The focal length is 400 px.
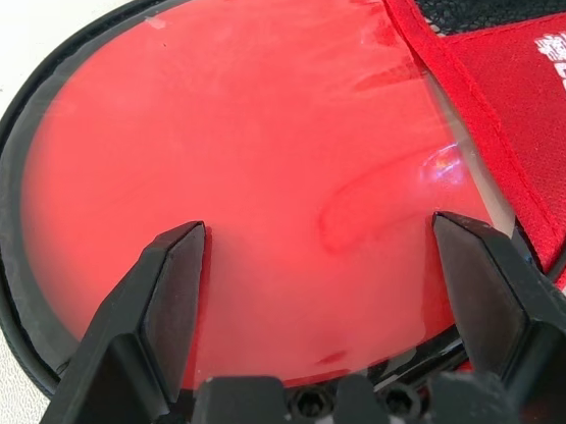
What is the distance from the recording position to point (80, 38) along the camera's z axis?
0.183m

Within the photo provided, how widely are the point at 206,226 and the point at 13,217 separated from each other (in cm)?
6.9

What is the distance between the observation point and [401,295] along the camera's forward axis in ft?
0.403

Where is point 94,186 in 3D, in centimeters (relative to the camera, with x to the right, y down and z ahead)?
(-6.7, -0.9, 14.5)

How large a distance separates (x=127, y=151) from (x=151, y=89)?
0.031 metres

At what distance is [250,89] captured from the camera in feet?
0.527

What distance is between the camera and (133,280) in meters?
0.090

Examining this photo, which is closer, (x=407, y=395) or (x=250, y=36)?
(x=407, y=395)

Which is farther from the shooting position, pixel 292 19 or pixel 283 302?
pixel 292 19

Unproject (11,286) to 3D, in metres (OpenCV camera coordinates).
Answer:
(-0.088, 0.024, 0.131)

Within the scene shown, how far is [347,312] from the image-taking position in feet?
0.399

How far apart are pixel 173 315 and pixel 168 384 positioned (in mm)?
15

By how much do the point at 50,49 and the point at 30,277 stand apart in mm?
126

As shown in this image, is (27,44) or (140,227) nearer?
(140,227)

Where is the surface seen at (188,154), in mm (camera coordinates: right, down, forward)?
(-35, -21, 149)

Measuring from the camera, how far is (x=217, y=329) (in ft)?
0.399

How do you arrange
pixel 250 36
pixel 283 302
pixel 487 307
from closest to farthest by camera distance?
pixel 487 307
pixel 283 302
pixel 250 36

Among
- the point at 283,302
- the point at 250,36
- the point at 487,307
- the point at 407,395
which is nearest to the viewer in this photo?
the point at 407,395

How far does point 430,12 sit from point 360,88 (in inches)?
2.04

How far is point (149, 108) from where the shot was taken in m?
0.159

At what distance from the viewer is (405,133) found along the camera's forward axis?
0.148 meters

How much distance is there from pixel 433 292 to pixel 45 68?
0.598 ft

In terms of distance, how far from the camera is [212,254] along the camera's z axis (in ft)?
0.433
